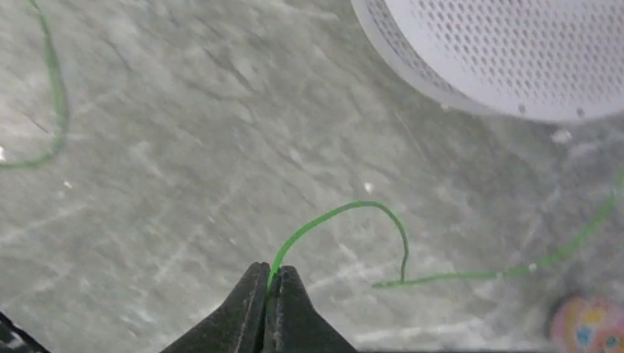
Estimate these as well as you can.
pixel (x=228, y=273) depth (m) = 0.333
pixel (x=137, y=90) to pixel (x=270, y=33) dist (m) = 0.082
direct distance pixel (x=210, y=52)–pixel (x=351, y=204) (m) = 0.121
